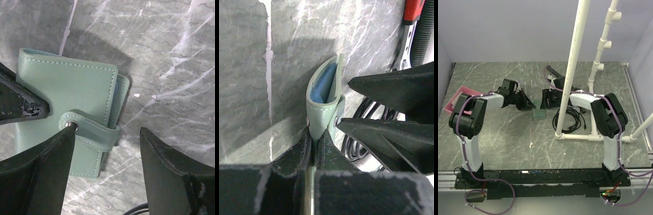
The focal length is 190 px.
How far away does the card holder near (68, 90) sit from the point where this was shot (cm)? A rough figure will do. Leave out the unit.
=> 15
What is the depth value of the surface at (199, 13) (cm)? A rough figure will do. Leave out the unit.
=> 12
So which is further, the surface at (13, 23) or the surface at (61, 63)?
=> surface at (13, 23)
